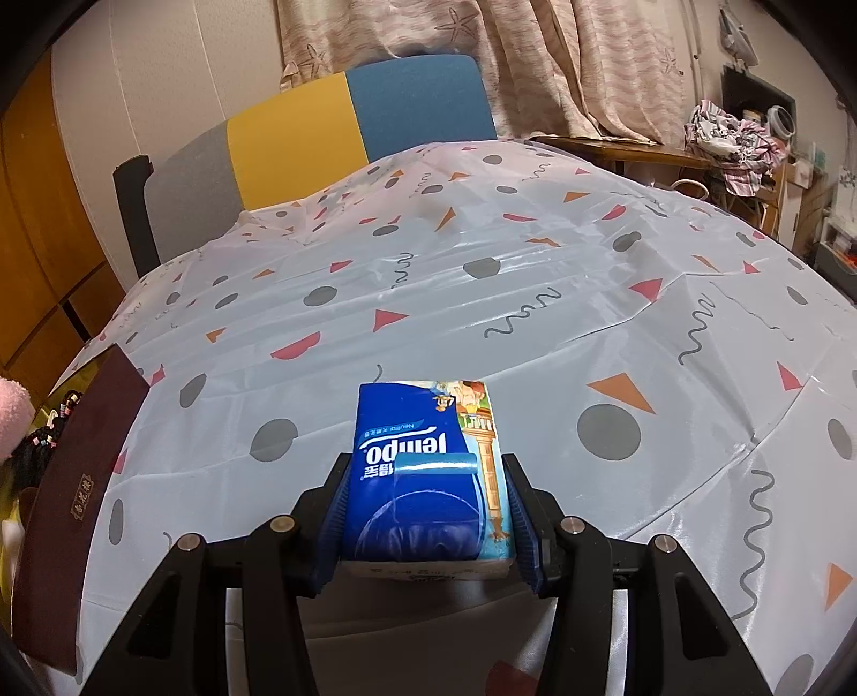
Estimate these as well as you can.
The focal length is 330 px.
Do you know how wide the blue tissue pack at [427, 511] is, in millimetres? It's about 49 millimeters across.
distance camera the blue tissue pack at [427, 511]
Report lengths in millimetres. It's 90 millimeters away.
